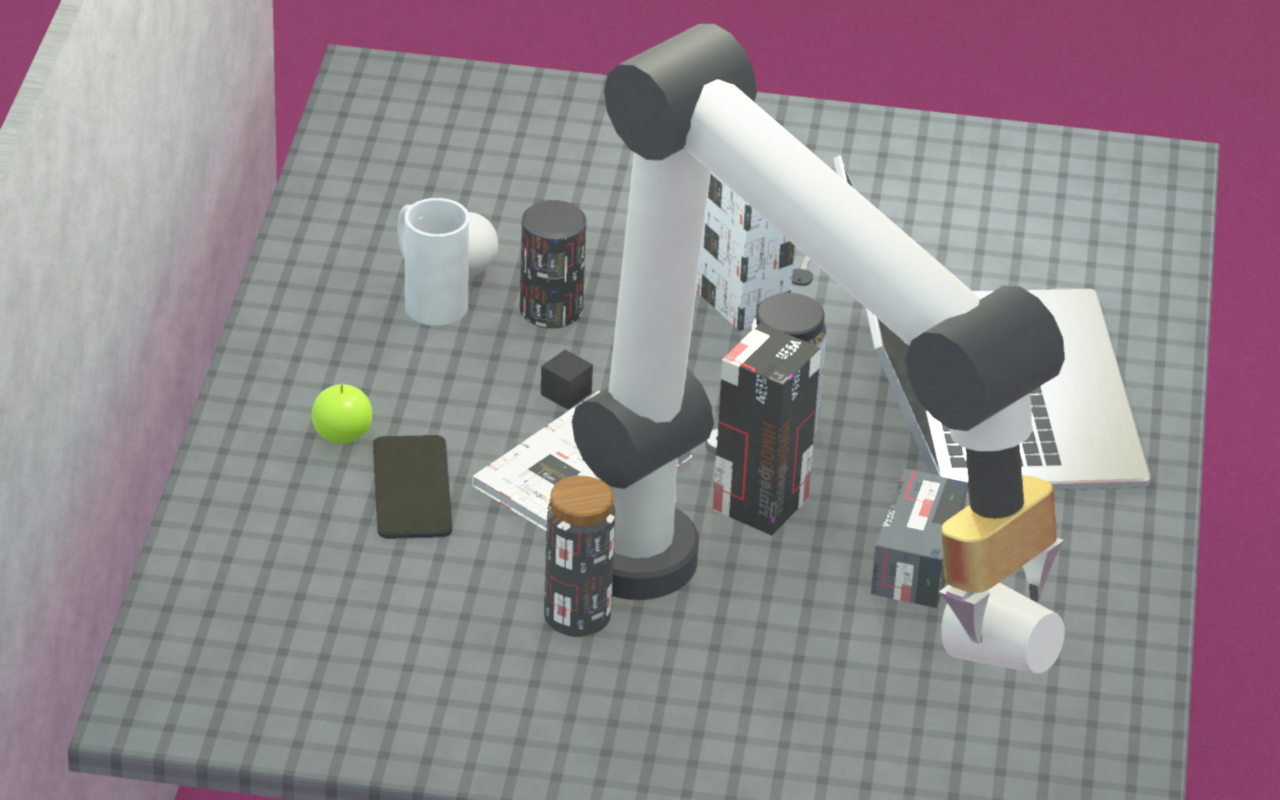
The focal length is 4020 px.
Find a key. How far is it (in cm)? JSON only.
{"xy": [802, 274], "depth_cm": 423.5}
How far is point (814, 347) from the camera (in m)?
3.836
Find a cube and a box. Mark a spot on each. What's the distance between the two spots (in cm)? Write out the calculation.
Cube: at (566, 379), depth ≈ 402.7 cm
Box: at (766, 428), depth ≈ 383.3 cm
Difference in the image plane ≈ 20.0 cm
Depth difference = 402.7 - 383.3 = 19.4 cm
Straight-line distance = √(difference in the image plane² + depth difference²) = √(20.0² + 19.4²) = 27.9 cm
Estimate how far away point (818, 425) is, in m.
4.034
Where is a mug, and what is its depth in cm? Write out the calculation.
Pixel: (435, 260)
Edges: (433, 198), (433, 325)
Span in the image = 325 - 198 = 127 px
Real span ≈ 13.1 cm
Distance = focal length × real span / span in the image = 4020 × 13.1 / 127 = 414.7 cm
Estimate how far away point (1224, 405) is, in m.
5.145
